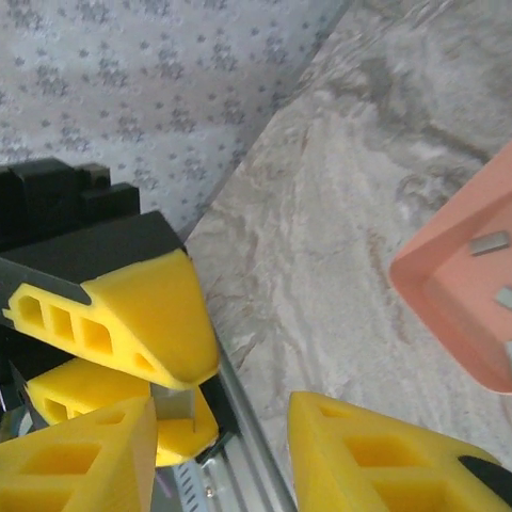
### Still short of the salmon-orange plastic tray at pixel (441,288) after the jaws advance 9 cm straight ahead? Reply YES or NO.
YES

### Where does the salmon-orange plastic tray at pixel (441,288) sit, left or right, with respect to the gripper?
Right

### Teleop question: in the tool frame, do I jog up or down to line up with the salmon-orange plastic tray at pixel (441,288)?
Down

